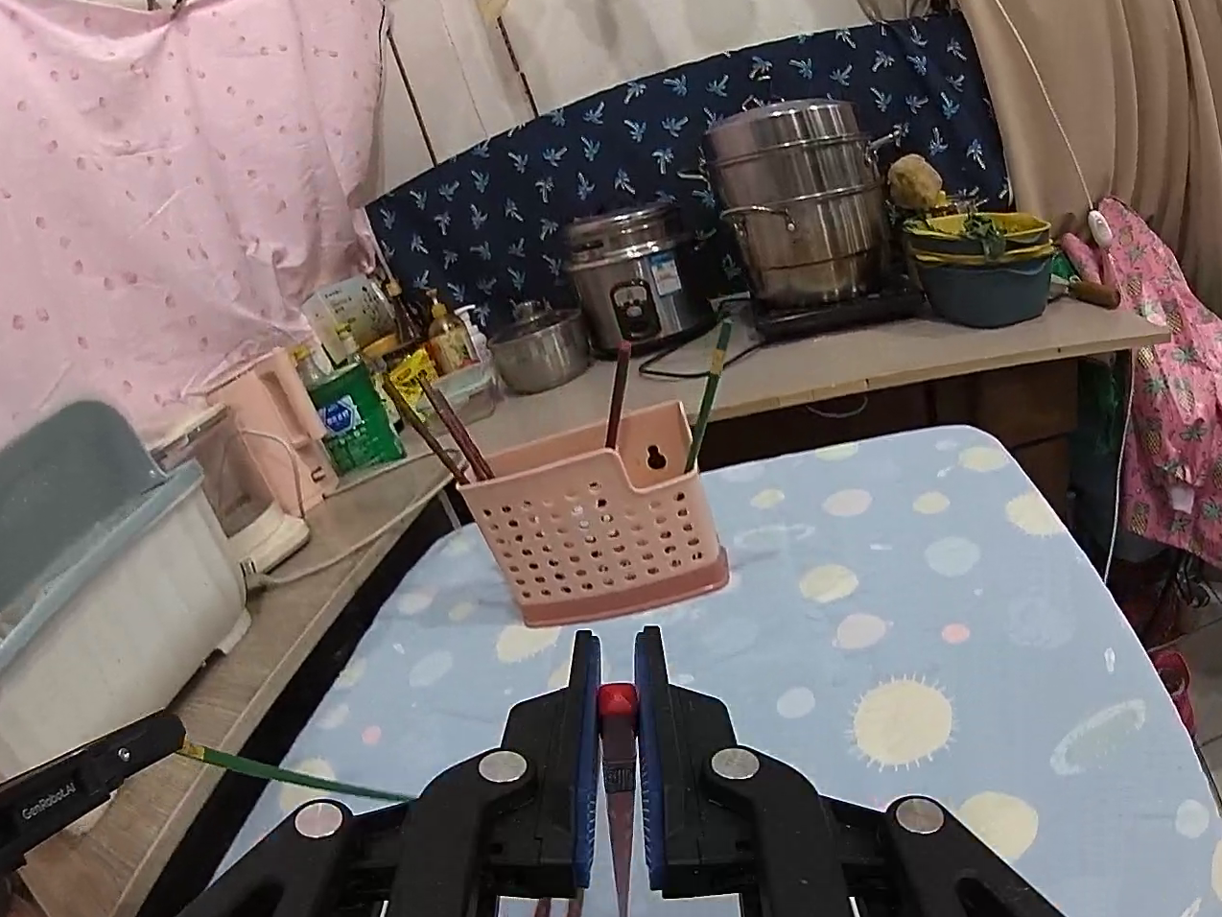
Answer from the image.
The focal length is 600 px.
> Any idea how wide the pink perforated utensil basket near 592,531 is? (Unit: metres)
0.182 m
> Estimate, in the real 3D scene, the distance from the blue patterned cloth near 469,228 to the pink perforated utensil basket near 592,531. (Unit: metres)
1.079 m
